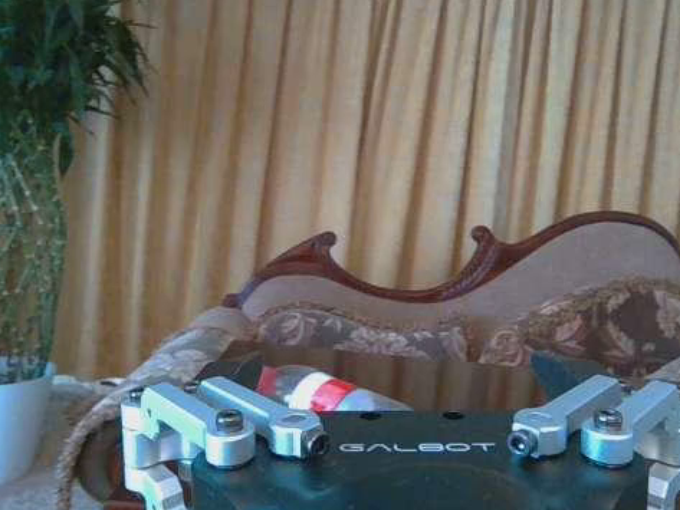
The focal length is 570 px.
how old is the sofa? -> can't tell from the photo
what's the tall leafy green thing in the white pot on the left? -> It's a potted plant with woven stems, probably lucky bamboo.
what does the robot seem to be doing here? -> It looks like it's reaching for or handling a plastic bottle, though one frame doesn't confirm which.
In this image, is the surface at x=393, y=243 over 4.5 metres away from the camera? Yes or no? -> no
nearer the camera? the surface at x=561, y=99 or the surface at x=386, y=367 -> the surface at x=386, y=367
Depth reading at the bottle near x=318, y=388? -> 0.55 metres
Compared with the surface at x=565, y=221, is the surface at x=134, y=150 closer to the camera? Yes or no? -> no
